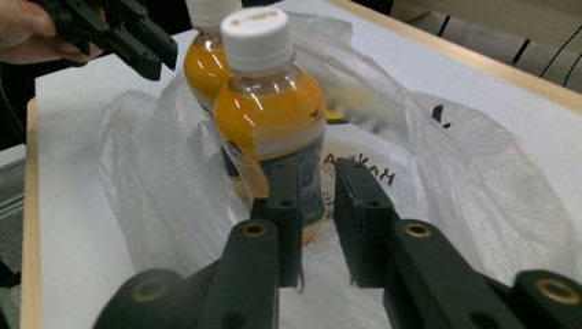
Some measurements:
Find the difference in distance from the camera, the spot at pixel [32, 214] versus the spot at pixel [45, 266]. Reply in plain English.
Roughly 0.041 meters farther from the camera.
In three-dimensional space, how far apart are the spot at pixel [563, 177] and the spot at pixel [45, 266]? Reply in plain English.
approx 0.446 meters
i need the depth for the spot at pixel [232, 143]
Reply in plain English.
Maybe 0.150 meters.
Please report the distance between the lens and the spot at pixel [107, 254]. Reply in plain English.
It's 0.250 meters away.
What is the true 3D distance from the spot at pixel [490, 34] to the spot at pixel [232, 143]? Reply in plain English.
Around 2.160 meters.
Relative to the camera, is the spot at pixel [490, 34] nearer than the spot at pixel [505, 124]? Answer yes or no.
no
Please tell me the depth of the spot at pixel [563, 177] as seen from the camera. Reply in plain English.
Around 0.255 meters.
